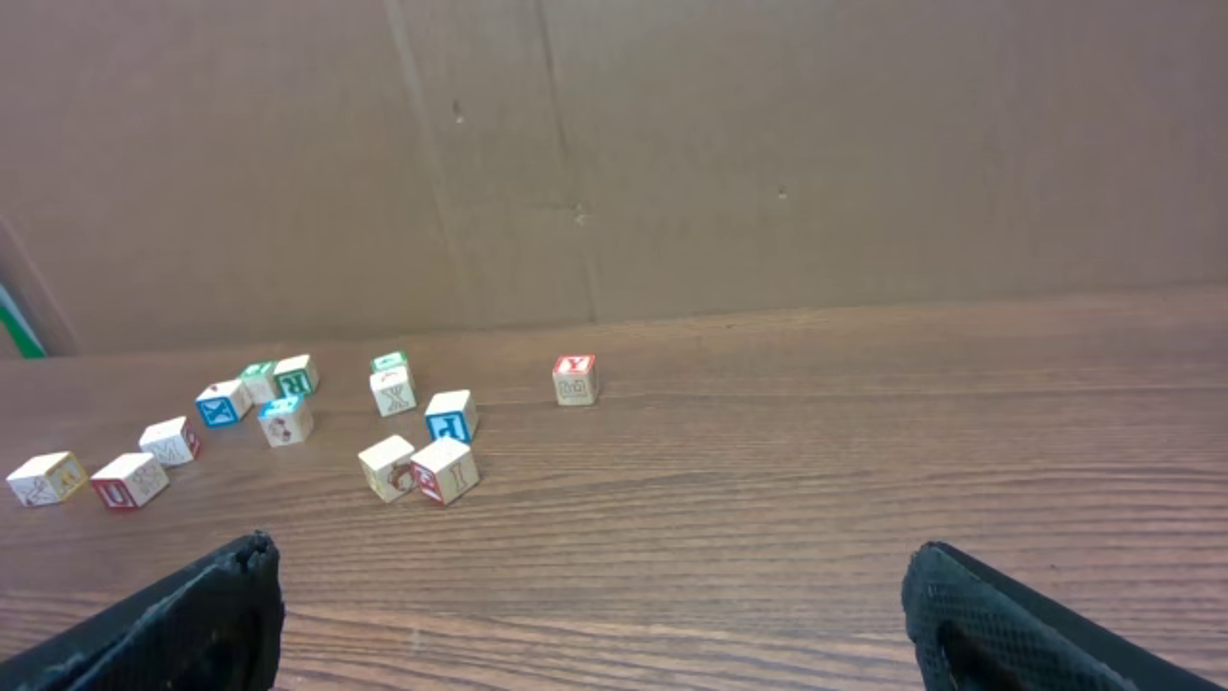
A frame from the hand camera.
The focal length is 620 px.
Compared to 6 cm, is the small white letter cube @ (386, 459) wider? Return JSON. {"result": false}
